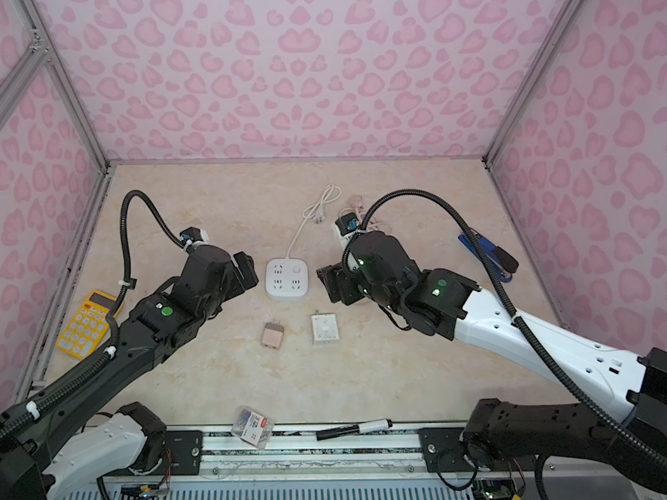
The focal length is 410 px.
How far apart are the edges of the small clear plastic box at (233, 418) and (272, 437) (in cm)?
7.9
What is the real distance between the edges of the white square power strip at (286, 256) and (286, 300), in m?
0.103
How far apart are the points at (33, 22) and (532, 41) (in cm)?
115.5
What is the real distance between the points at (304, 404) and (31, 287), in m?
0.665
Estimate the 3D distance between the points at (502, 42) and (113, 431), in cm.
112.8
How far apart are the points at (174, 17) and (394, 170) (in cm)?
73.4
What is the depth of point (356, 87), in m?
1.076
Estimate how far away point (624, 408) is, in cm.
41.0
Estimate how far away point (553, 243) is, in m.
1.011
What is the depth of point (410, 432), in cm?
78.3
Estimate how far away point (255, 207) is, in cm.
112.4
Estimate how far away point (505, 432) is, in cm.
60.7
